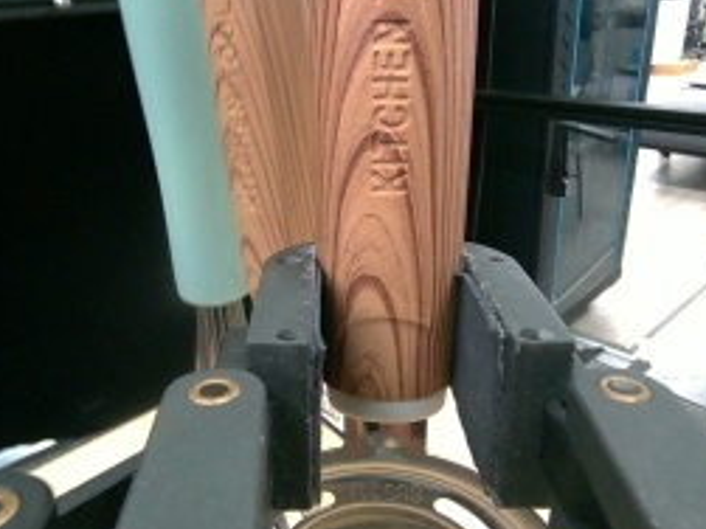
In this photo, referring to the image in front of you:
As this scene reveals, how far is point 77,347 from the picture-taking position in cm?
119.8

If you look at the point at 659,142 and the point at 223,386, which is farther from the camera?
the point at 659,142

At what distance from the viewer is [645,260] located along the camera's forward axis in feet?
7.875

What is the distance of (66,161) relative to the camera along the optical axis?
3.563 feet

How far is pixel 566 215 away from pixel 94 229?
50.38 inches

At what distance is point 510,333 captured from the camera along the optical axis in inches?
2.94

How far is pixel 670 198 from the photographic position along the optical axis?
3004 mm

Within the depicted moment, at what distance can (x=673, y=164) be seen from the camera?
11.460 ft

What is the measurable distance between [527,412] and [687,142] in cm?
320.1

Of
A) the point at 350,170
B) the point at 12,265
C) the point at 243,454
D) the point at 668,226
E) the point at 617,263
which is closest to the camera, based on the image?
the point at 243,454

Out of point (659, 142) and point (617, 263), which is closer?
point (617, 263)

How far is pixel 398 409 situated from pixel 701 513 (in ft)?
0.150

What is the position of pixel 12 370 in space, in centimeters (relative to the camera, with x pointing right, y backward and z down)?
(-63.4, -112.5, 19.7)

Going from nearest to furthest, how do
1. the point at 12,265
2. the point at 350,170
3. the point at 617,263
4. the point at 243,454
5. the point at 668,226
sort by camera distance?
the point at 243,454, the point at 350,170, the point at 12,265, the point at 617,263, the point at 668,226

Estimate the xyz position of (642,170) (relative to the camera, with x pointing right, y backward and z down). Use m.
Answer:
(1.621, -3.432, -0.527)

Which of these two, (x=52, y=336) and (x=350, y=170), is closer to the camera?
(x=350, y=170)

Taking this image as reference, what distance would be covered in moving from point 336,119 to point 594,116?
3.745 feet

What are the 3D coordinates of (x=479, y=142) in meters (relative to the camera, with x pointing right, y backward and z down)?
(0.301, -1.463, -0.291)

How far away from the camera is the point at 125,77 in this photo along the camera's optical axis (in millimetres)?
1111

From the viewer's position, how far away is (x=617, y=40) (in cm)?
165.3

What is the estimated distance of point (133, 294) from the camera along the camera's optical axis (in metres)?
1.245

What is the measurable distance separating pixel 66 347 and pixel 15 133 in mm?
413

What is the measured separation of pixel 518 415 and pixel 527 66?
56.80 inches
